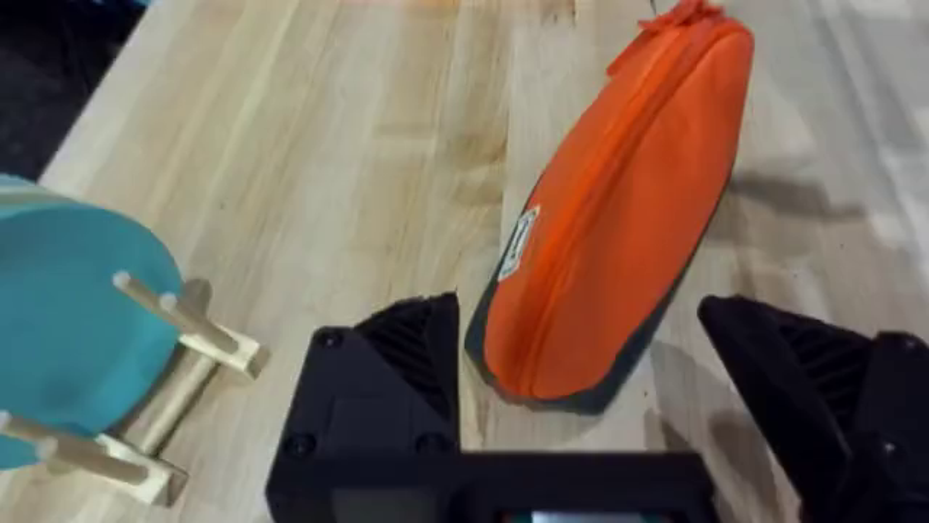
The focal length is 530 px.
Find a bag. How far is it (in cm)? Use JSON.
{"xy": [627, 193], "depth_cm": 21.8}
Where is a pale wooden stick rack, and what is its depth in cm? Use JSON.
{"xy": [127, 465], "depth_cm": 22.6}
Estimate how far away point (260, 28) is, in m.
0.426
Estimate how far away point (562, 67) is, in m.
0.376
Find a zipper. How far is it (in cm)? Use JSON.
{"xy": [707, 34], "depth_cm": 25.5}
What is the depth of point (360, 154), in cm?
34.8
